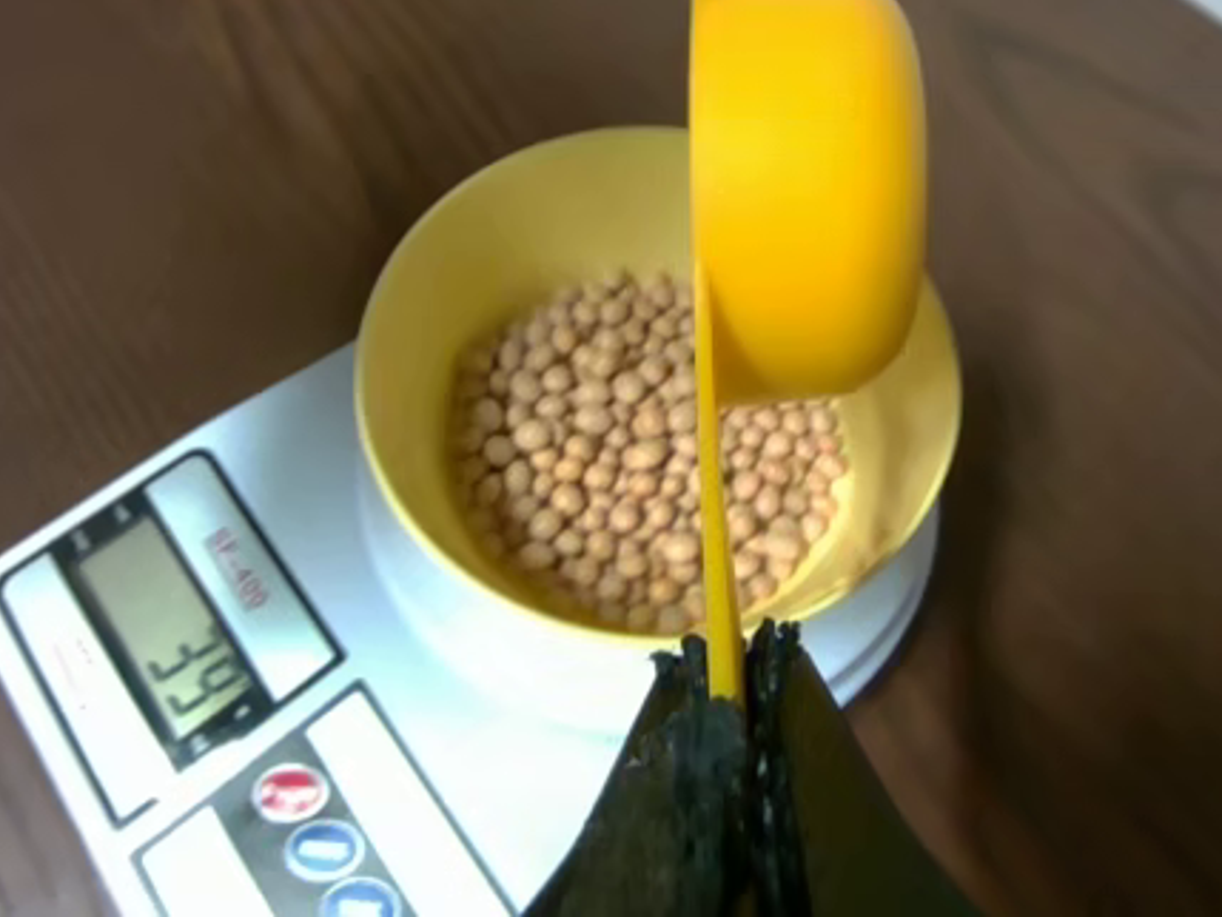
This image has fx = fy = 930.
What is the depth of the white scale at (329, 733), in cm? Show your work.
True span ≈ 9.9 cm
Opposite edges: (83, 839), (485, 591)
Span in pixels = √((485 - 83)² + (839 - 591)²) = 472 px
Depth = focal length · true span / span in pixels = 930 · 9.9 / 472 = 19.5 cm
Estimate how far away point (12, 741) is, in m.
0.211
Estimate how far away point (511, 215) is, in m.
0.212
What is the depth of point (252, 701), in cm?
20.3
